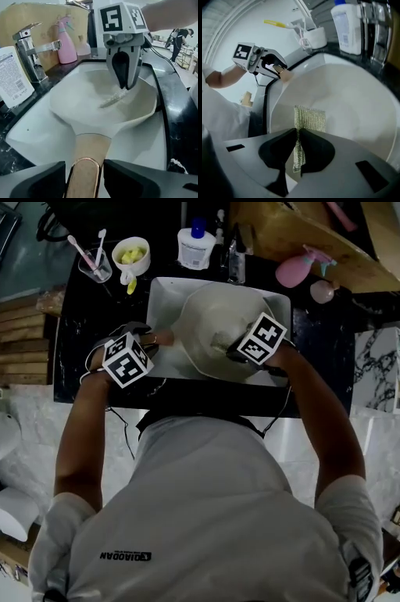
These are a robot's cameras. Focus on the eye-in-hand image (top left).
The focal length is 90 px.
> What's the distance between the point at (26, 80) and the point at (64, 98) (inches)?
4.6 in.
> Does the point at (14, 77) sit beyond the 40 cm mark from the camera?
No.
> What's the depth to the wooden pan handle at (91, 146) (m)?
0.112 m.
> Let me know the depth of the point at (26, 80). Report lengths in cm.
21.4 cm.
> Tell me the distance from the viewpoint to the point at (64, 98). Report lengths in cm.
26.2 cm.
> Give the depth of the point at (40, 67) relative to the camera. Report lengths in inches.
11.0 in.
